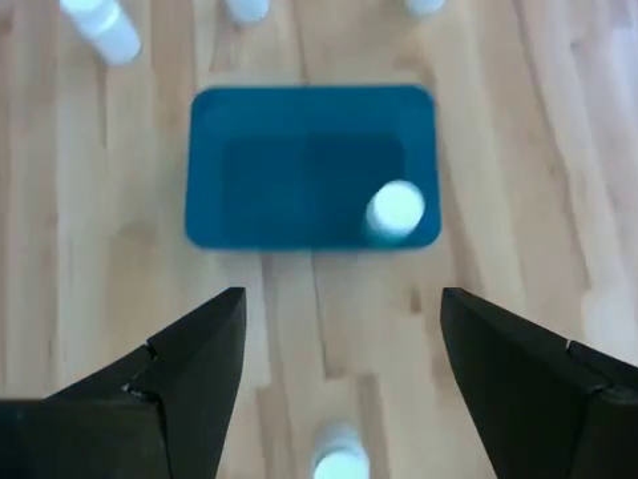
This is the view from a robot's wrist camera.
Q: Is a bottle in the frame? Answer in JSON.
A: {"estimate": true}
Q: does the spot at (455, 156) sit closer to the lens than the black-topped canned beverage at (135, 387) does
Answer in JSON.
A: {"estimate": null}
